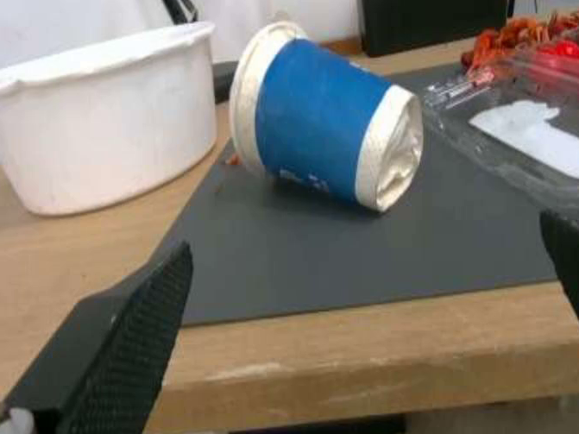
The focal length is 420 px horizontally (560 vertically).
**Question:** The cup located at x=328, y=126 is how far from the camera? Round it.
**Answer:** 10 in

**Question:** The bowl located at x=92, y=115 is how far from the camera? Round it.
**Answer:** 13 in

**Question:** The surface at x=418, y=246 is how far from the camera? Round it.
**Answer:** 9 in

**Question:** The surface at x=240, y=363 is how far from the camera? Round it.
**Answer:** 7 in

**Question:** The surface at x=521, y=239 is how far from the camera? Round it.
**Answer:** 8 in

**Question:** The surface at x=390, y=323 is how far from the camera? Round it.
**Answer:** 7 in

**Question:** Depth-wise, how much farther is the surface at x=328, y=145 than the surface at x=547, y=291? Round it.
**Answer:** 3 in

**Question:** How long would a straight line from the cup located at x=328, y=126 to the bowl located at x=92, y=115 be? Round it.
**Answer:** 8 in

